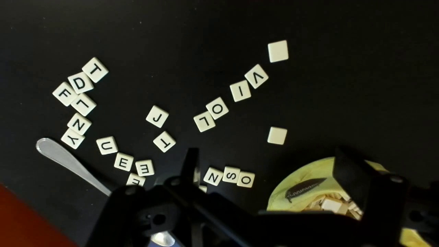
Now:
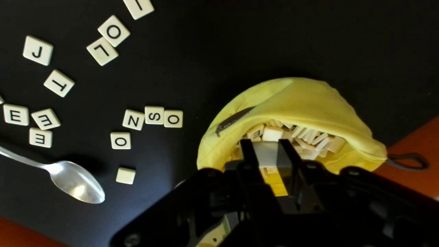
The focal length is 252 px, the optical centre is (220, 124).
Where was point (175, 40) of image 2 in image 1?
[261, 119]
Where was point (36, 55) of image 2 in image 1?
[155, 119]
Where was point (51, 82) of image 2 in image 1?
[159, 140]
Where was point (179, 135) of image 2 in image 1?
[246, 194]
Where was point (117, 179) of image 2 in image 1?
hidden
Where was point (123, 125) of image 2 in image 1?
[204, 179]
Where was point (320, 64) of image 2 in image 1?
[376, 148]
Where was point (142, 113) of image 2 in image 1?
[222, 172]
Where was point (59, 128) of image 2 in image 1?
[151, 176]
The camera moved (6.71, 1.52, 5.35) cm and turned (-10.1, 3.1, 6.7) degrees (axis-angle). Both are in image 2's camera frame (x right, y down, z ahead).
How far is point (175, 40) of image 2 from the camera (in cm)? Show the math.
In image 1: (261, 119)
Lens distortion: small
With the camera's turn undone = (261, 119) rotated by (10.1, -3.1, -6.7) degrees = (244, 70)
Parallax in x = 244 − 175 = 69 px
Pixels from centre = 244 − 220 = 24 px
Depth = (focal length × move right − pixels from centre × move ahead) ÷ parallax = (252 × 6.71 − 24 × 5.35) ÷ 69 = (1690.92 − 128.4) ÷ 69 = 1562.52 ÷ 69 = 22.6 cm
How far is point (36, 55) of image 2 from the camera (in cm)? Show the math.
In image 1: (155, 119)
Lens distortion: small
With the camera's turn undone = (155, 119) rotated by (10.1, -3.1, -6.7) degrees = (136, 82)
Parallax in x = 136 − 36 = 100 px
Pixels from centre = 136 − 220 = -84 px
Depth = (focal length × move right − pixels from centre × move ahead) ÷ parallax = (252 × 6.71 − (-84) × 5.35) ÷ 100 = (1690.92 − (-449.4)) ÷ 100 = 2140.32 ÷ 100 = 21.4 cm
